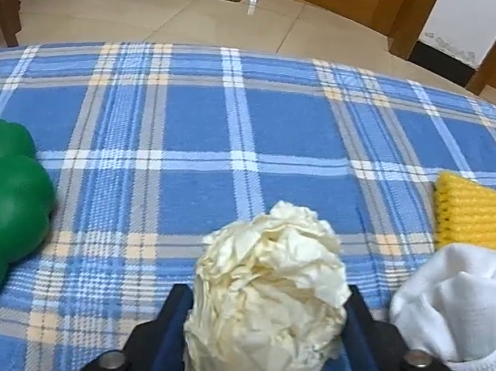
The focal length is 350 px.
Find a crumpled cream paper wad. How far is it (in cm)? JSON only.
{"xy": [268, 322], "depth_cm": 9.2}
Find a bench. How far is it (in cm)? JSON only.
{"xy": [160, 146], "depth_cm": 16.9}
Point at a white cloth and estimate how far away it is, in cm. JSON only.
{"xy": [461, 311], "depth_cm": 10.7}
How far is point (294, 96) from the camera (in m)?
0.215
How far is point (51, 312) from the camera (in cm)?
11.2
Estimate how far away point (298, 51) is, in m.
1.328
